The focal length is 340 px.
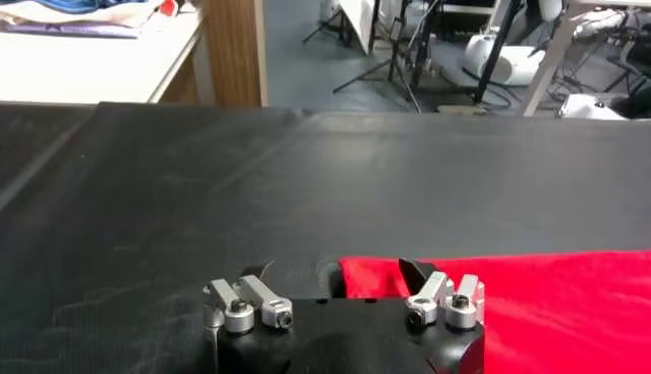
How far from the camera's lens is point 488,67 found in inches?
81.33

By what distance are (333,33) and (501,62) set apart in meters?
1.559

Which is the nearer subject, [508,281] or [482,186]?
[508,281]

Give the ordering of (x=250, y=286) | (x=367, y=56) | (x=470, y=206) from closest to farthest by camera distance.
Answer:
(x=250, y=286)
(x=470, y=206)
(x=367, y=56)

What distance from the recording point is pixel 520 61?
2306 millimetres

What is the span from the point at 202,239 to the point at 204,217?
2.1cm

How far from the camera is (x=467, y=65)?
262.7 cm

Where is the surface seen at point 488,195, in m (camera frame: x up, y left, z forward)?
(-0.007, -0.147, 0.302)

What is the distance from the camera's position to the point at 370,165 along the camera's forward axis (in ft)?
1.053

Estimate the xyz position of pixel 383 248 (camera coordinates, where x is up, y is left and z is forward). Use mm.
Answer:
(-44, -43, 246)

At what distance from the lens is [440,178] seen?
31.5 cm

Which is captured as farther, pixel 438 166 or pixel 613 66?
pixel 613 66

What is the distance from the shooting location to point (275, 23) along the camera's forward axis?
128.98 inches

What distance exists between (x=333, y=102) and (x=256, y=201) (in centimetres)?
194.6

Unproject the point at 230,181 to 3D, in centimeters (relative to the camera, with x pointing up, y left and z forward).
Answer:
(0.6, 8.2, 28.7)

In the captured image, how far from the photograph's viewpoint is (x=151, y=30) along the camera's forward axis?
56.3 centimetres

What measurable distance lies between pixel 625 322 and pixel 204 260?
0.277m

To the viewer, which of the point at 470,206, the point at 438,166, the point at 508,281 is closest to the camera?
the point at 508,281

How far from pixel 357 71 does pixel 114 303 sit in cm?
253.5

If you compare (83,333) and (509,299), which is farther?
(509,299)

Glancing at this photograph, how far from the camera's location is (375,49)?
2909 mm

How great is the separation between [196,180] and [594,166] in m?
0.400

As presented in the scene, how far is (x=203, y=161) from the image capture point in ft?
1.001
